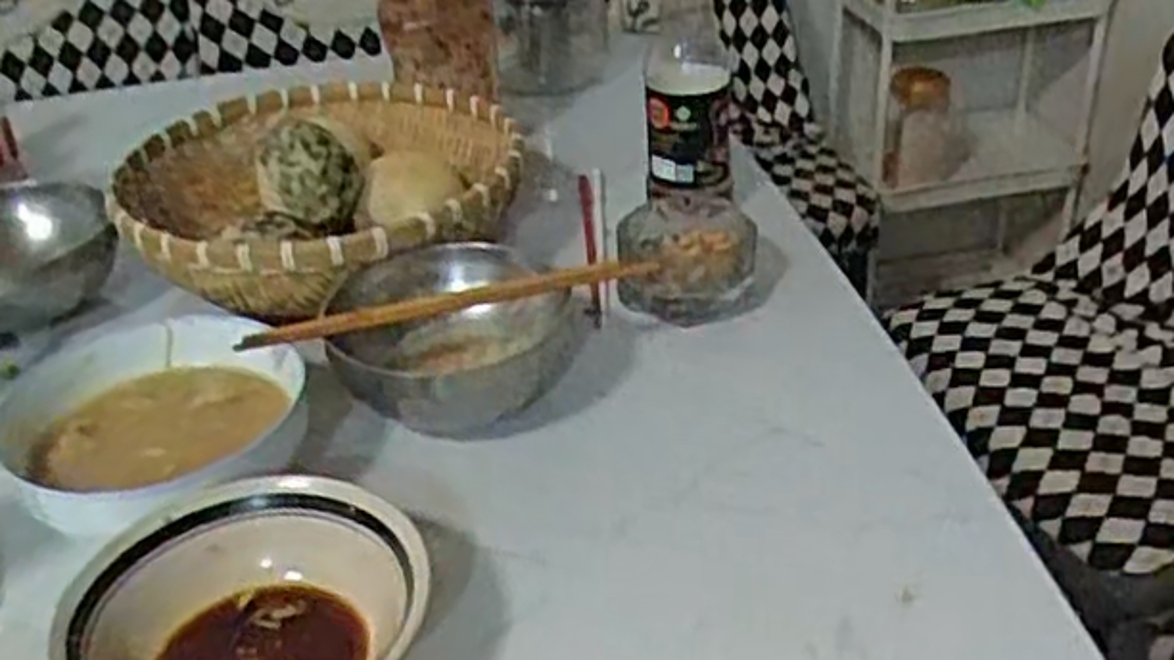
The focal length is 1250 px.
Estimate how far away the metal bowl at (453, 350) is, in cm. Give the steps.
Edges: (324, 342), (580, 341)
Real size ≈ 16.0 cm
Size in pixels = √((580 − 324)² + (342 − 341)²) = 256 px
Depth = focal length × real size ÷ size in pixels = 1250 × 16.0 ÷ 256 = 78.1 cm
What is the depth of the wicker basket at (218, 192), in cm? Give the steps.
Edges: (143, 261), (501, 109)
Real size ≈ 29.3 cm
Size in pixels = √((501 − 143)² + (261 − 109)²) = 389 px
Depth = focal length × real size ÷ size in pixels = 1250 × 29.3 ÷ 389 = 94.2 cm
